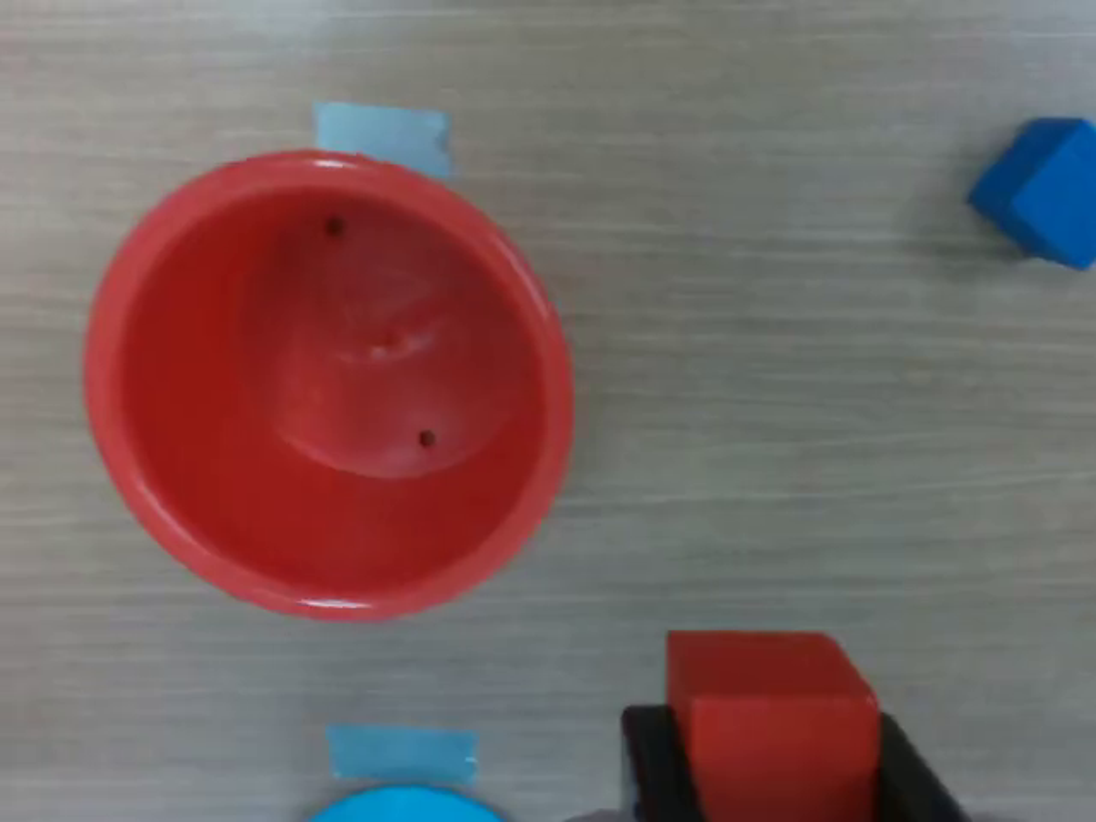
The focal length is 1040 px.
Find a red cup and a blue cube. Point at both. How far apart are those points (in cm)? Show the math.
Red cup: at (329, 372), depth ≈ 27.5 cm
Blue cube: at (1036, 192), depth ≈ 24.2 cm
Difference in the image plane ≈ 17.3 cm
Depth difference = 27.5 − 24.2 = 3.3 cm
Total distance = √(difference in the image plane² + depth difference²) = √(17.3² + 3.3²) = 17.6 cm
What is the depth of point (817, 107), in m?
0.262
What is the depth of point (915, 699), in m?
0.309
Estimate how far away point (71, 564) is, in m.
0.297
